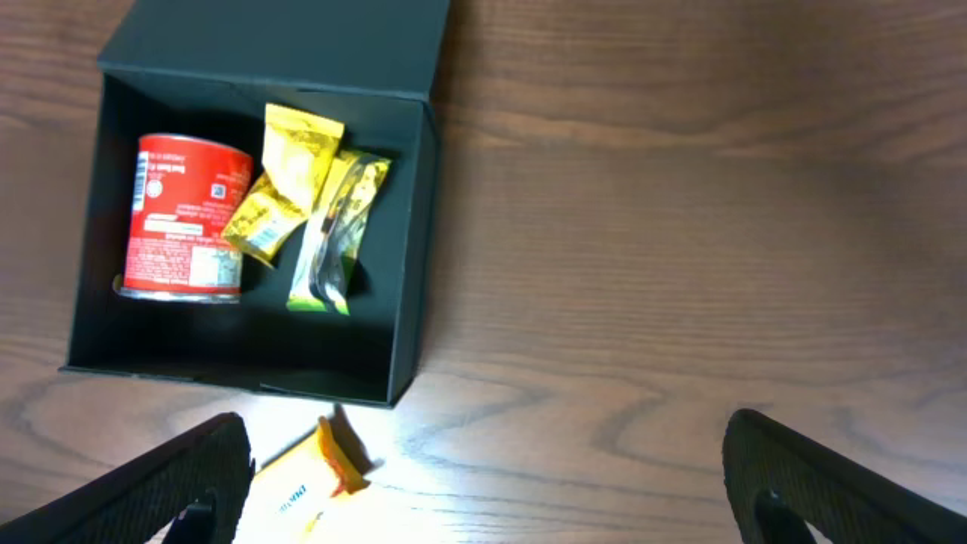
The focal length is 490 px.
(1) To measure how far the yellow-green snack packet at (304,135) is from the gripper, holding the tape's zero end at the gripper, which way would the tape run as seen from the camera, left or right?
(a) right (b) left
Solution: (b) left
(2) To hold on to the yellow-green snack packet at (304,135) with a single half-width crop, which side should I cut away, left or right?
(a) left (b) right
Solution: (b) right
